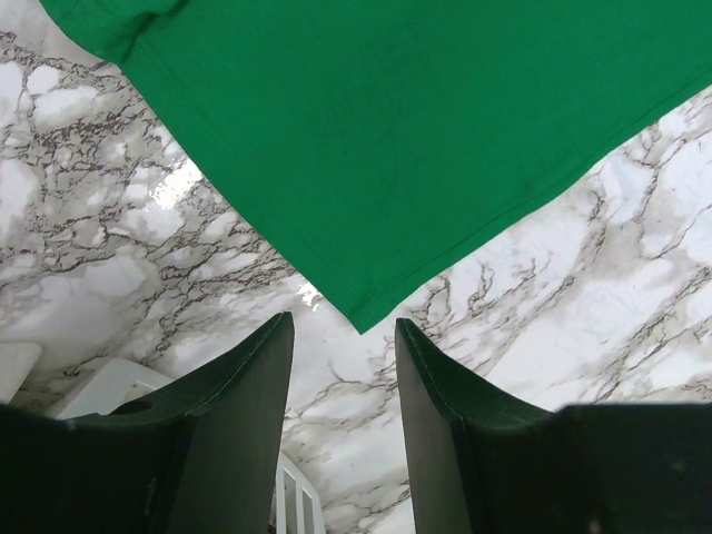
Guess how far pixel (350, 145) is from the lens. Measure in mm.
230
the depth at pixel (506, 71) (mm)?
224
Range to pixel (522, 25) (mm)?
217
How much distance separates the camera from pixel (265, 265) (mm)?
253
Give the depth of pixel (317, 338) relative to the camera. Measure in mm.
276
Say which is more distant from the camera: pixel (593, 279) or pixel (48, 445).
pixel (593, 279)
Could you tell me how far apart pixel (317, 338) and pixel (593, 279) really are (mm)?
182
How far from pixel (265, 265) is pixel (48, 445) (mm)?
217
